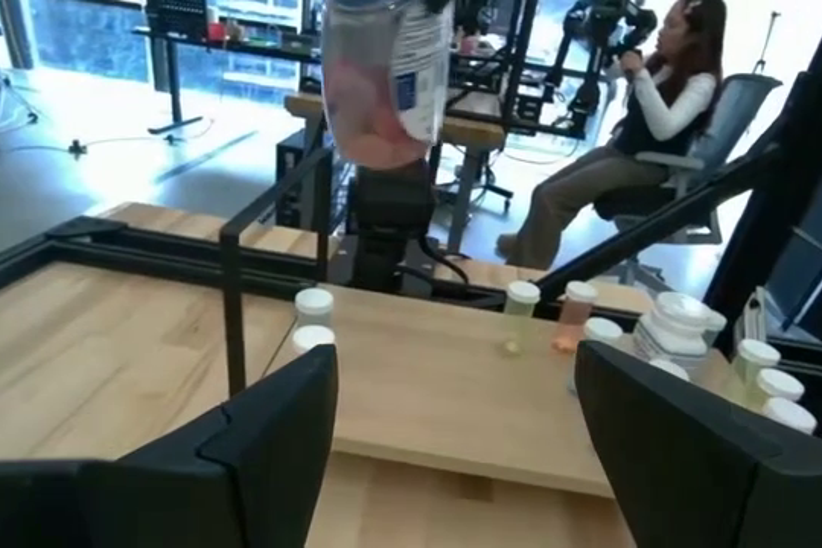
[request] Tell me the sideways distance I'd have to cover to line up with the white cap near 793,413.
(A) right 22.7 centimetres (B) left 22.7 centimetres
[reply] A
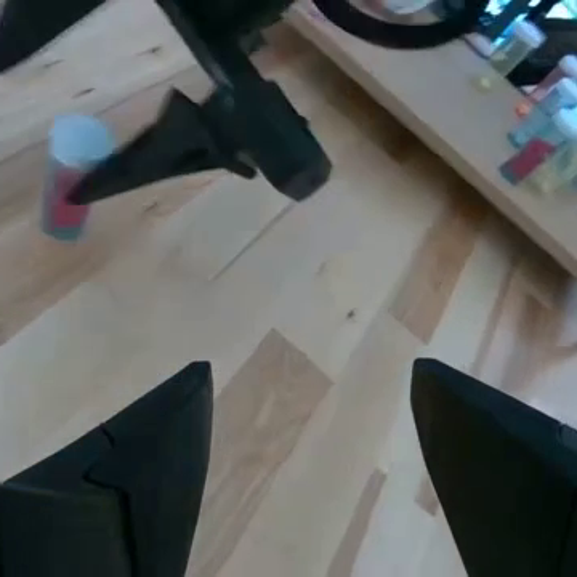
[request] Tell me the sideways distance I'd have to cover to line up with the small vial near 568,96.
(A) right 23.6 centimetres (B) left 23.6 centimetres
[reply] A
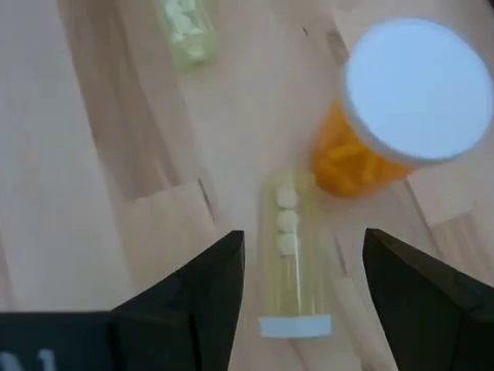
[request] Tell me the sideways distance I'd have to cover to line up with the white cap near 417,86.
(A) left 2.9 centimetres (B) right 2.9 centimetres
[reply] B
